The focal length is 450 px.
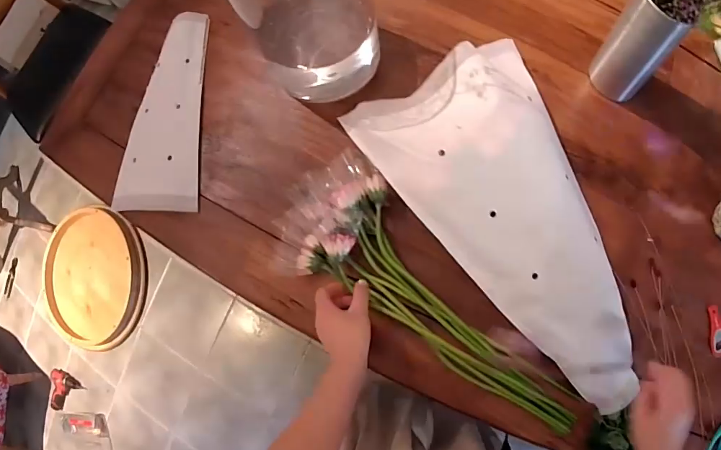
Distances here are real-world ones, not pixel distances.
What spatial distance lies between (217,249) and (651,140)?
2.419 ft

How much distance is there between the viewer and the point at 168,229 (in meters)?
0.712

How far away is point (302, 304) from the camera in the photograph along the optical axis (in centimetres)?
64.3

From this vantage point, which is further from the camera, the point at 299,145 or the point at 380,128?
the point at 299,145

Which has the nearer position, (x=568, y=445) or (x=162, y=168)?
(x=568, y=445)

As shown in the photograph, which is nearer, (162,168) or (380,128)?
(380,128)

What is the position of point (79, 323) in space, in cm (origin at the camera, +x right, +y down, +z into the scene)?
(-120.1, 41.7, 158.0)

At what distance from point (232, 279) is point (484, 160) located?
16.46 inches

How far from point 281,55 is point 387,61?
175 mm

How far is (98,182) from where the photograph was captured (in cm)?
74.3

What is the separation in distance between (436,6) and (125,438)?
6.066 ft

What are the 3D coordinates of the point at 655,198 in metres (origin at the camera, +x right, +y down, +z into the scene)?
(0.472, -0.042, 0.599)

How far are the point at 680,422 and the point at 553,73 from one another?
0.562 meters

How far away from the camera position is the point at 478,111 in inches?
22.01

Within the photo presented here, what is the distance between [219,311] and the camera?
1.462 meters

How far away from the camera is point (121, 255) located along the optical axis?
1.518 metres

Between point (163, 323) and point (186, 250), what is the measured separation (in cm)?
97.3

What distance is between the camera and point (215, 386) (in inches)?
57.28

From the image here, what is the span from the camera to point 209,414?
144.7 cm

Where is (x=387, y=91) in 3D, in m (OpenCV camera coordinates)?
(0.042, -0.217, 0.696)

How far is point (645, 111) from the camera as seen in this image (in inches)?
24.70
